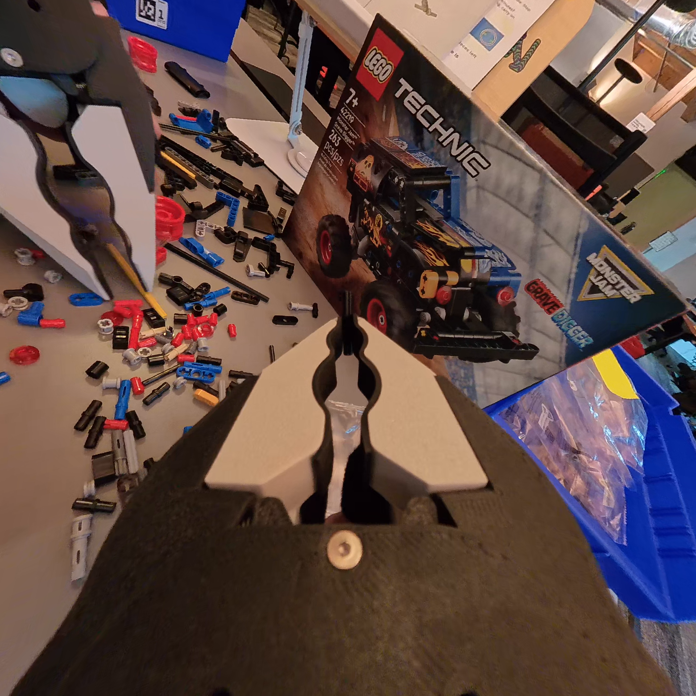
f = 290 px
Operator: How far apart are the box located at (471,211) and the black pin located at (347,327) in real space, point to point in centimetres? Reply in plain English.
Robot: 13.0 cm or so.
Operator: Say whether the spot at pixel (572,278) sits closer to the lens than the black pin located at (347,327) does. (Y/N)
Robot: N
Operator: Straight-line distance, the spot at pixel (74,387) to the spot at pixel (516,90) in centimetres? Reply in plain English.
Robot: About 47.5 cm, straight-line.
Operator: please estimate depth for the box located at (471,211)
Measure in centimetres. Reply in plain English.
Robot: Maybe 19.4 cm.
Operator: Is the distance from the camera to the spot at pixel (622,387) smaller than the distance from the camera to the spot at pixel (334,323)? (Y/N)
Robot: N
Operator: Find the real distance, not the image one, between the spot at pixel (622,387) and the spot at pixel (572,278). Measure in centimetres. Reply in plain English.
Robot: About 23.0 cm apart.
